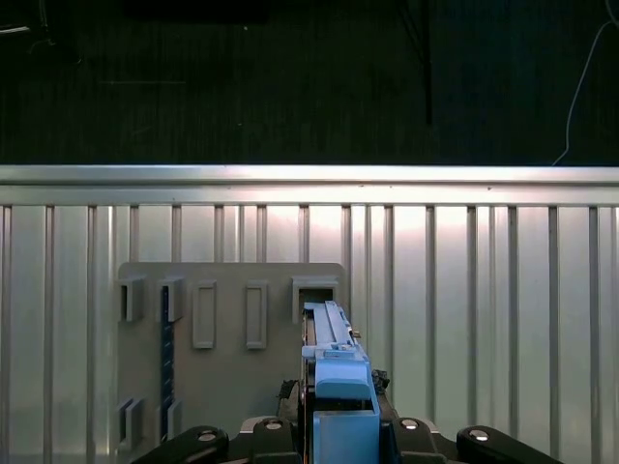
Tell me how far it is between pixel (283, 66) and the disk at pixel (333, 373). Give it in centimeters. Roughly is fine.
120 centimeters.

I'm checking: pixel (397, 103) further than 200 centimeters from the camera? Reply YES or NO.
NO.

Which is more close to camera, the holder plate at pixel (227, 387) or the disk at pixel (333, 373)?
The disk.

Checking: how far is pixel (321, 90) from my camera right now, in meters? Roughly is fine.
1.18 meters.

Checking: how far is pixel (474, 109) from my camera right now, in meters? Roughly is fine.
1.19 meters.

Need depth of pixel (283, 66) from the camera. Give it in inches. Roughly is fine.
46 inches.

